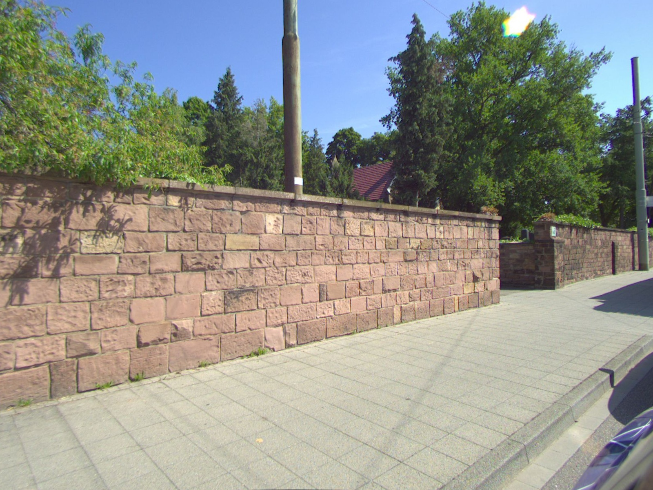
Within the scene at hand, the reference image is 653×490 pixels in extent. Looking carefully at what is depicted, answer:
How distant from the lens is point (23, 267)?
322cm

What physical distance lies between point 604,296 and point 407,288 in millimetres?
7352

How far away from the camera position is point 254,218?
4.87 meters

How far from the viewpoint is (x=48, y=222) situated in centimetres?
335

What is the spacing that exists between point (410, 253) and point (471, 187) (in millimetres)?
22843

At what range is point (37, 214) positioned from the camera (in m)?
3.29

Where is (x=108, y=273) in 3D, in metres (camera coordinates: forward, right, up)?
(3.70, -2.07, -0.26)

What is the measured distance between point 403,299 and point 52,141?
5462 millimetres

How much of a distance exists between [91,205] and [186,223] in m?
0.95

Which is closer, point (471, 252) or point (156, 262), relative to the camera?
point (156, 262)

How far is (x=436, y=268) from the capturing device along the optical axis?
306 inches

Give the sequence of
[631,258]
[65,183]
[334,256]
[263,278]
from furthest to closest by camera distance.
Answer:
[631,258]
[334,256]
[263,278]
[65,183]

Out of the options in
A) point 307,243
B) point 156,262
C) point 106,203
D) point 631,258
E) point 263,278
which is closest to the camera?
point 106,203

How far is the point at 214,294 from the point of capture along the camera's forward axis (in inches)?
176

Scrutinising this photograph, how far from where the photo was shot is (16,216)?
317cm

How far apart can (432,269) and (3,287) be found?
6.43 meters

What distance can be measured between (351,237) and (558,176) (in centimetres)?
2719

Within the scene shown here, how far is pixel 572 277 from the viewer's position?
1444 cm

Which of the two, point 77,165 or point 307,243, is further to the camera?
point 307,243

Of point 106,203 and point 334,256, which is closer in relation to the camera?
point 106,203

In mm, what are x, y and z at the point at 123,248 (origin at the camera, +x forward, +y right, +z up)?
(3787, -1961, -37)

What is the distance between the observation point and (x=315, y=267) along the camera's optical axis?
558 cm

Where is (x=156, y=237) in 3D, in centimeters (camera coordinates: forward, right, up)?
(400, -173, 8)
